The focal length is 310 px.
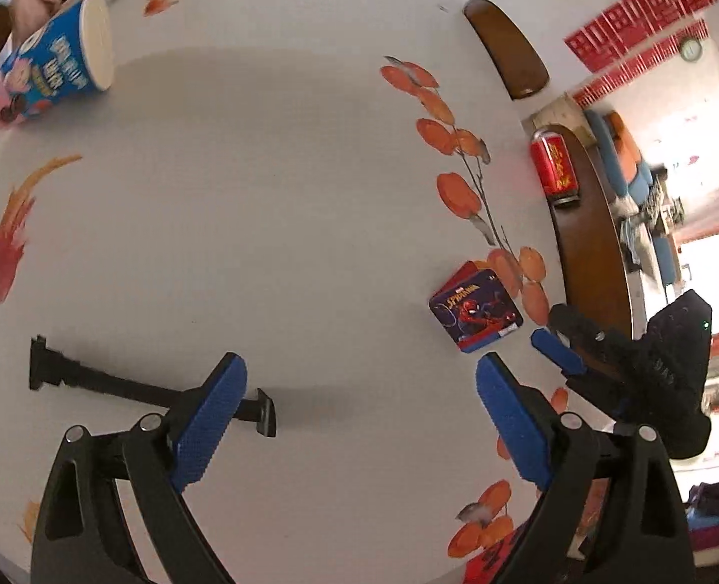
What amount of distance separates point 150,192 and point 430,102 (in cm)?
32.1

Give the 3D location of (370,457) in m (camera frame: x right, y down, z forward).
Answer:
(0.007, 0.116, 0.195)

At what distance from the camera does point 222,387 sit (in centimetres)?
9.0

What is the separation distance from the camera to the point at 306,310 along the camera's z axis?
199 millimetres

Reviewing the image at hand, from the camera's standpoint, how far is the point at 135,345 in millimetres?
143

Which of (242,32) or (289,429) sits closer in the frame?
(289,429)

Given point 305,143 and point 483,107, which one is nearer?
point 305,143

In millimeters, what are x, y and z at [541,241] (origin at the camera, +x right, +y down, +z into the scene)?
(246, -66, 363)

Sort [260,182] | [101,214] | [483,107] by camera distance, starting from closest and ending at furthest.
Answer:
1. [101,214]
2. [260,182]
3. [483,107]

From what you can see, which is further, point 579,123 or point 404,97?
point 579,123

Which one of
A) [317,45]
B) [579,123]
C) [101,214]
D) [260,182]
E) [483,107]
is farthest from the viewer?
[579,123]

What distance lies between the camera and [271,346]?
0.601 feet

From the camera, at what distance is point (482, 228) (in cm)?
30.4

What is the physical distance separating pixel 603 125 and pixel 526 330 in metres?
3.015

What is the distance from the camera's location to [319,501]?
17.0 centimetres

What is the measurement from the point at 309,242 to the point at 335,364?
0.276 feet

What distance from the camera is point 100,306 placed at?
136 mm

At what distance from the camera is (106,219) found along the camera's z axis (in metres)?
0.145

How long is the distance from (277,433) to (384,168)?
0.738 ft

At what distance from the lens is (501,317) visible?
0.224 meters

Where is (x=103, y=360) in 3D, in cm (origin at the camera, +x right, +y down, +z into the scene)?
(-14.9, 4.1, 13.1)

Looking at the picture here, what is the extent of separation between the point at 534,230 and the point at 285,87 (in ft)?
1.130

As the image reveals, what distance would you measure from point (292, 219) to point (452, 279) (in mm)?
144
